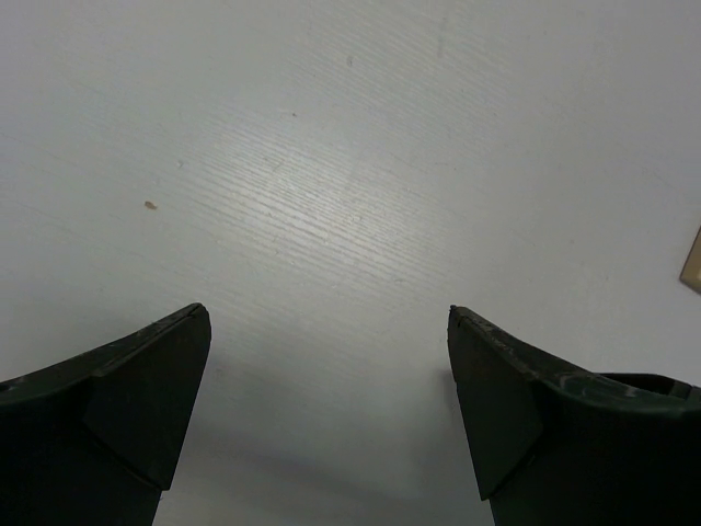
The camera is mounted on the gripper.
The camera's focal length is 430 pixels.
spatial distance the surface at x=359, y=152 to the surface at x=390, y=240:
59 mm.
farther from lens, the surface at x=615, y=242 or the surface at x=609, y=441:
The surface at x=615, y=242.
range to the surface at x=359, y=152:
275 mm.
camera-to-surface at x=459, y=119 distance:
291 mm.
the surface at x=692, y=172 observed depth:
337 mm.
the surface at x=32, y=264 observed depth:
232 mm.
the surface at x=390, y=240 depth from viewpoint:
279 mm.
